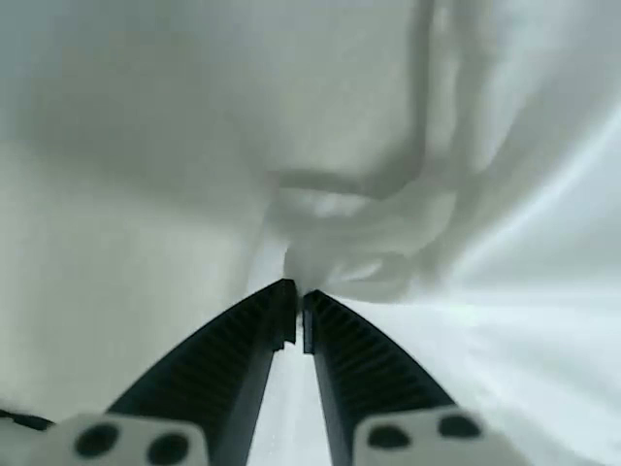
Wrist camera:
Where along the depth axis is the white shirt located at [359, 263], counting from the camera?
The white shirt located at [359, 263] sits about 14.0 cm away.
is the surface at [466, 433] behind the surface at [512, 329] depth-wise
(yes/no)
No.
what depth is the surface at [409, 314] at
Somewhere near 14.7 cm.
